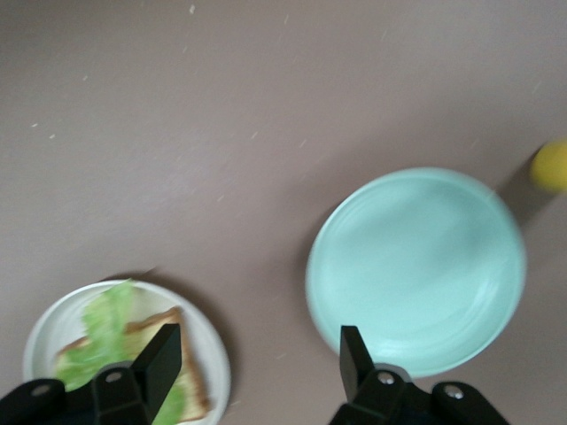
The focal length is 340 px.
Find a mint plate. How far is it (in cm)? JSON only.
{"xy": [416, 270], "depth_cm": 33.6}
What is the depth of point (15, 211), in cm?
34.2
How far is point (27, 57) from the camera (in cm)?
32.1
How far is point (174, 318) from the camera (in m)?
0.334
